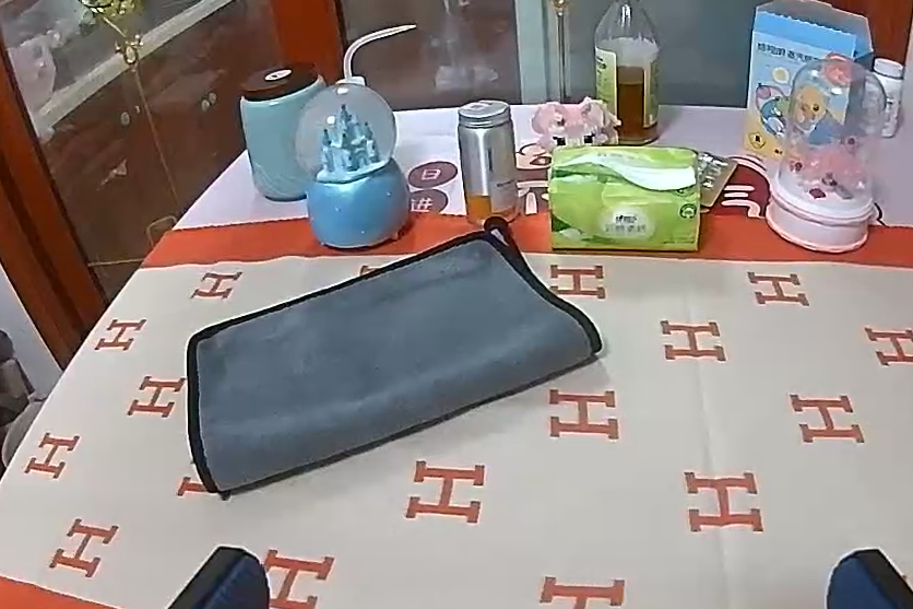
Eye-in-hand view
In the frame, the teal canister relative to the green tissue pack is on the left.
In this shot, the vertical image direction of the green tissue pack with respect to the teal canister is down.
